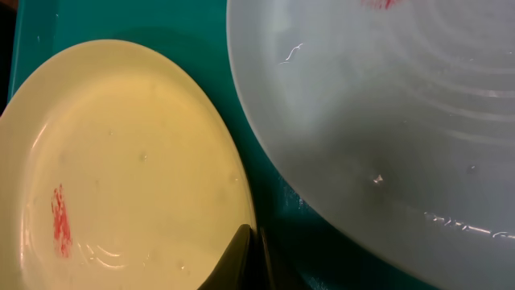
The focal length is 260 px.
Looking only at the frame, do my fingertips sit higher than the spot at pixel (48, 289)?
Yes
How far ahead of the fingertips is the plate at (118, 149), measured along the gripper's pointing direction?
About 0.051 m
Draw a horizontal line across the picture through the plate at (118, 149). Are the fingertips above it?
No
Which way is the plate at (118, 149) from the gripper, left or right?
Left
